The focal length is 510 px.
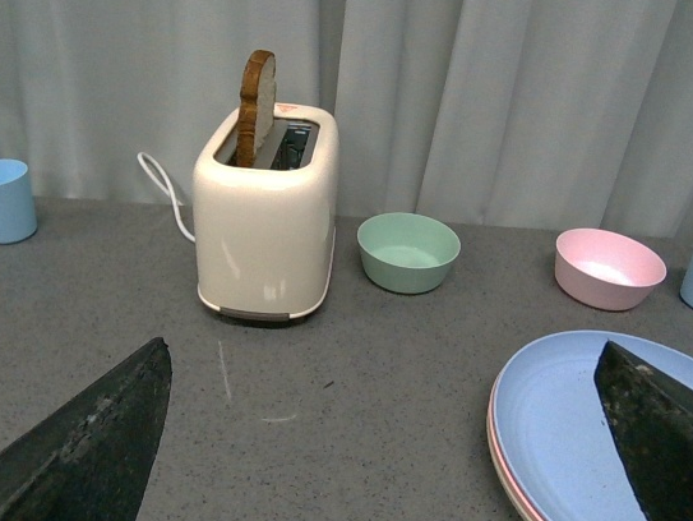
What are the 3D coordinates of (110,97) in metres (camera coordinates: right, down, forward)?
(-0.306, -0.211, 0.649)

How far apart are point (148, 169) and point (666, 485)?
0.720m

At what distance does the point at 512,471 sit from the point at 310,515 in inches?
5.63

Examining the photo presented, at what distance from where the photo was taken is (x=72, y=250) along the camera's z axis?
60.9 centimetres

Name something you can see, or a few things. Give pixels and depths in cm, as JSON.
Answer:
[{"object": "blue plate", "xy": [563, 436], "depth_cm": 41.8}]

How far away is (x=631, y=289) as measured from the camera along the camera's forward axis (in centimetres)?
55.1

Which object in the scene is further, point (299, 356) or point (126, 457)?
point (299, 356)

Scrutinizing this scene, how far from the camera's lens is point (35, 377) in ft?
1.435

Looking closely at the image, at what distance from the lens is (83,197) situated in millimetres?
722

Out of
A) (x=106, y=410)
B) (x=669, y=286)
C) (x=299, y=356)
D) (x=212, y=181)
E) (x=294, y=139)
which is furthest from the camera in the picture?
(x=669, y=286)

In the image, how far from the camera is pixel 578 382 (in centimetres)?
46.5

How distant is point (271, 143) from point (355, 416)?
27.2 centimetres

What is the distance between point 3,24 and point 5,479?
74.2cm

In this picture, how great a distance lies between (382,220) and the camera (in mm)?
641

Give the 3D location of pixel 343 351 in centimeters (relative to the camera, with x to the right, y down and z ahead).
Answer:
(-0.3, 8.8, 49.3)

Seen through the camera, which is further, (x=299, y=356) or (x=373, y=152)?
(x=373, y=152)

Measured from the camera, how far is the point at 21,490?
0.198 feet

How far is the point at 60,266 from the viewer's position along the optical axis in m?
0.581
